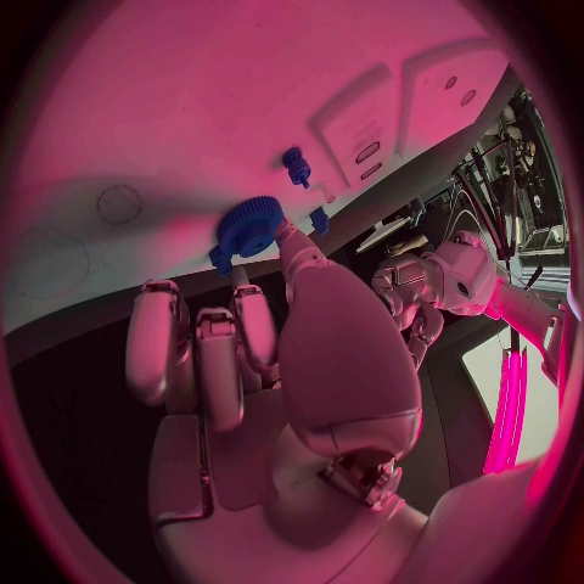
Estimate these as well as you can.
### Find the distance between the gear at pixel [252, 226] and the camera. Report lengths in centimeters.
~12.5 cm.

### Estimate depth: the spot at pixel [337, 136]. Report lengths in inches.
~3.3 in.

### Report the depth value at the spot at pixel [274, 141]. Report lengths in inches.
~3.0 in.

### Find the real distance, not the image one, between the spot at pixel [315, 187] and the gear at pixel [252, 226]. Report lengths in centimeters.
~7.0 cm.

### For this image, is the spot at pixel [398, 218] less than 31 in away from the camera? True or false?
False.

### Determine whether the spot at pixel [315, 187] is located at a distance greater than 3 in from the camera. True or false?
True.

